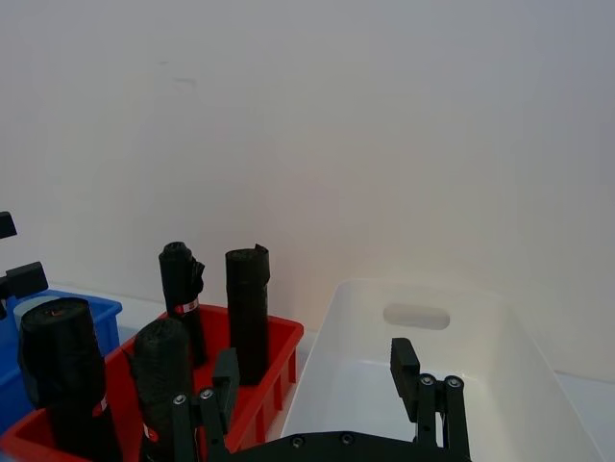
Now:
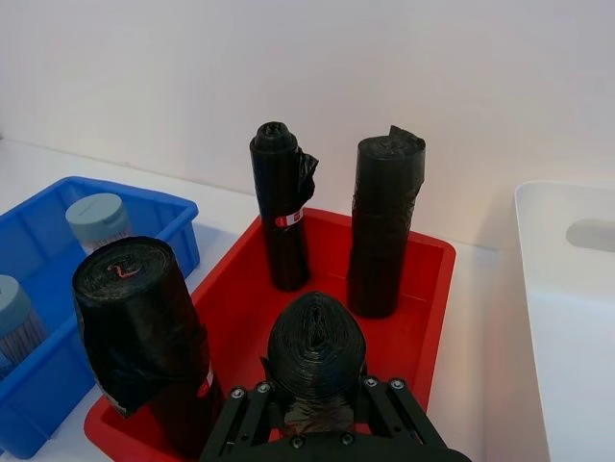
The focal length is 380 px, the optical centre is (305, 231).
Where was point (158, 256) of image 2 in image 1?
[78, 306]
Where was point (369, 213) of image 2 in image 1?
[234, 298]
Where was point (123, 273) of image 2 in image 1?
[55, 314]
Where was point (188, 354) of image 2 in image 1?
[89, 375]
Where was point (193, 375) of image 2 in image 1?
[90, 394]
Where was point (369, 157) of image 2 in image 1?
[230, 259]
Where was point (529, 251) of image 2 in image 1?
[363, 331]
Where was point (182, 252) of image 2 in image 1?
[103, 336]
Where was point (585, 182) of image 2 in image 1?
[396, 282]
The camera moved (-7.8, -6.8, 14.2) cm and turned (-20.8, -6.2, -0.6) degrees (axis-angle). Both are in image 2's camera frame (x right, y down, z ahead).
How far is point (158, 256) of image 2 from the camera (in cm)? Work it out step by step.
Match in image 1: (78, 306)
Lens distortion: small
With the camera's turn undone = (78, 306) rotated by (20.8, 6.2, 0.6) degrees = (131, 164)
Disparity in y = 164 - 256 = -92 px
Pixels from centre = 164 - 231 = -67 px
Depth = (focal length * move down - pixels from centre * move ahead) / disparity = (380 * (-6.8) - (-67) * 14.2) / (-92) = (-2584 - (-951.4)) / (-92) = -1632.6 / (-92) = 17.7 cm
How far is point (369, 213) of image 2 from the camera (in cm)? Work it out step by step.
Match in image 1: (234, 298)
Lens distortion: small
With the camera's turn undone = (234, 298) rotated by (20.8, 6.2, 0.6) degrees = (276, 158)
Disparity in x = 276 - 369 = -93 px
Pixels from centre = 276 - 305 = -29 px
Depth = (focal length * move right - pixels from centre * move ahead) / disparity = (380 * (-7.8) - (-29) * 14.2) / (-93) = (-2964 - (-411.8)) / (-93) = -2552.2 / (-93) = 27.4 cm
